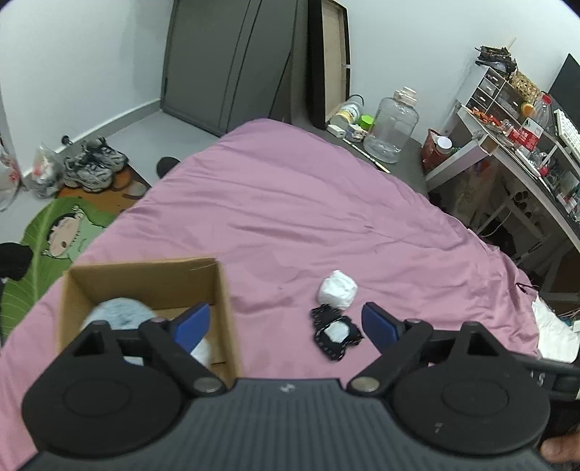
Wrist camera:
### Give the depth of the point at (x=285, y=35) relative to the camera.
~0.871 m.

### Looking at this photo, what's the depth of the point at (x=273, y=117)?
~1.151 m.

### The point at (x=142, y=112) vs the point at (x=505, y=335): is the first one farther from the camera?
Yes.

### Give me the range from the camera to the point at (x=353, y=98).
~0.907 m.

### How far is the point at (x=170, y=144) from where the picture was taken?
~1.185 m.

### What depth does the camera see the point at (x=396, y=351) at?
~0.075 m.

